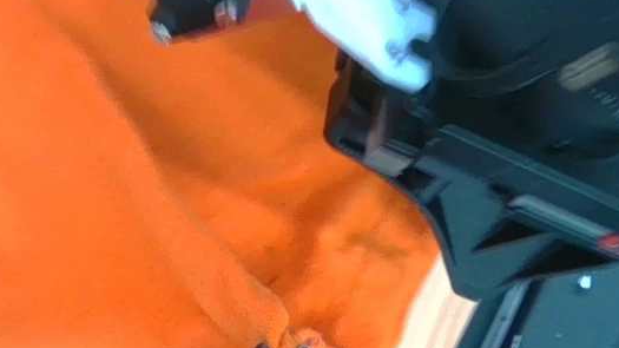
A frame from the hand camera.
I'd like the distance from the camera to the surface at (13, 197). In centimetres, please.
Around 25.6 centimetres
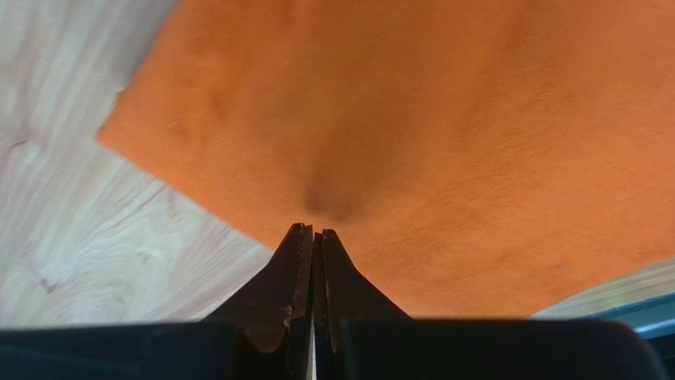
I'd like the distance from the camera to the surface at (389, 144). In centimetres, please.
Around 17.4 centimetres
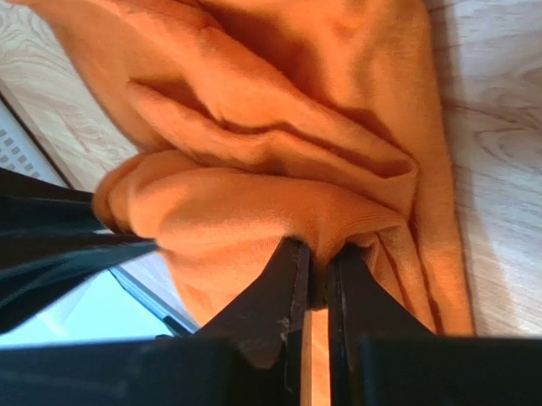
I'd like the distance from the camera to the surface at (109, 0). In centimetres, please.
Around 14.5 centimetres
